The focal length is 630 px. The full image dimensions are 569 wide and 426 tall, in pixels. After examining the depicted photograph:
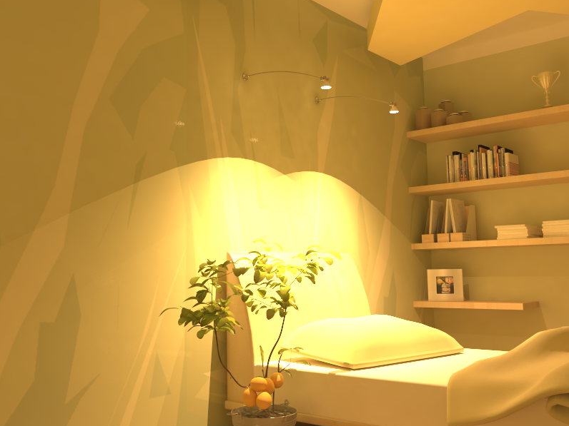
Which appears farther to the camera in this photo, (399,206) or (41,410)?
(399,206)

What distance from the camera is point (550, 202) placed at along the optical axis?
4.18m

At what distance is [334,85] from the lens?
3877 mm

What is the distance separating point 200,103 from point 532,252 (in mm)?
2517

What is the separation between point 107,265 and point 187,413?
2.54 feet

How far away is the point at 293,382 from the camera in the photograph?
2.68 m

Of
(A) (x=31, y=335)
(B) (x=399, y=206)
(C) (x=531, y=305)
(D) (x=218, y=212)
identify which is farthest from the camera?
(B) (x=399, y=206)

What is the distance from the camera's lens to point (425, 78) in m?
4.81

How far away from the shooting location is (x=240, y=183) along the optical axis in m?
3.16

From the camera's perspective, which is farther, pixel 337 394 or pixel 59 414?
pixel 337 394

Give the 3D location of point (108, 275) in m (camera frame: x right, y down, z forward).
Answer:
(-0.70, 0.25, 2.52)

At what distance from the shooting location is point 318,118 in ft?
12.2

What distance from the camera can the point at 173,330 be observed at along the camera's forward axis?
9.06 ft

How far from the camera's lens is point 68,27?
8.07 ft

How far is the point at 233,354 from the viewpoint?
9.59 ft

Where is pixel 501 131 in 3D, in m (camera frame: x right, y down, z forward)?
(1.50, -0.56, 4.40)

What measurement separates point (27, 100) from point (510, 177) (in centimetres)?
296

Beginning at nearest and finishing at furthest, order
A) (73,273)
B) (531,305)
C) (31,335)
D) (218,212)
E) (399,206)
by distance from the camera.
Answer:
(31,335), (73,273), (218,212), (531,305), (399,206)

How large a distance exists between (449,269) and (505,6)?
1809 mm

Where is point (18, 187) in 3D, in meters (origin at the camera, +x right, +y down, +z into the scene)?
(-0.95, -0.09, 2.26)

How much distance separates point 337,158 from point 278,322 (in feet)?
4.04

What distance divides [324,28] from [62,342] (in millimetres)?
2437

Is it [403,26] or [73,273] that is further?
[403,26]
